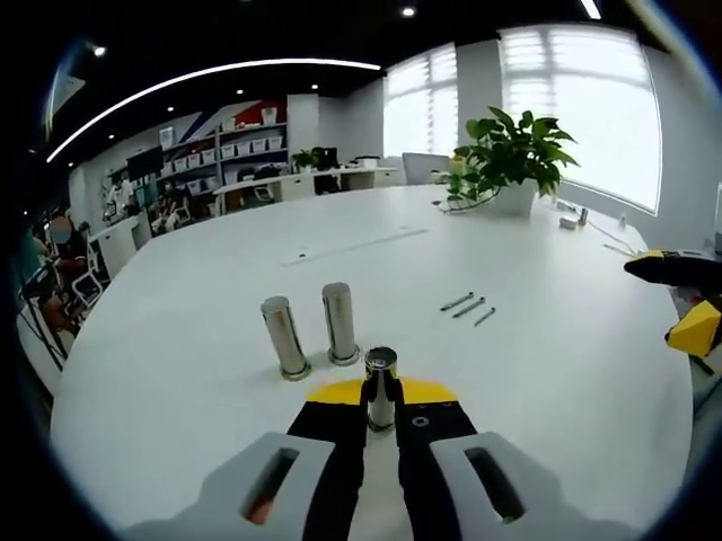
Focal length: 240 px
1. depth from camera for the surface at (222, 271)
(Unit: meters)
0.334
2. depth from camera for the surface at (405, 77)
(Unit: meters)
3.028
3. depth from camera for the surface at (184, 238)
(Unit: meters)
0.536
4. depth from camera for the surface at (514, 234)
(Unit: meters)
0.473
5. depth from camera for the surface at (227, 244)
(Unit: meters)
0.454
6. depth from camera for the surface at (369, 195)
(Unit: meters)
0.888
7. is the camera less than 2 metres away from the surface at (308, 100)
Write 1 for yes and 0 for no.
0
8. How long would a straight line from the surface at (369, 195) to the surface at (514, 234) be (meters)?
0.578
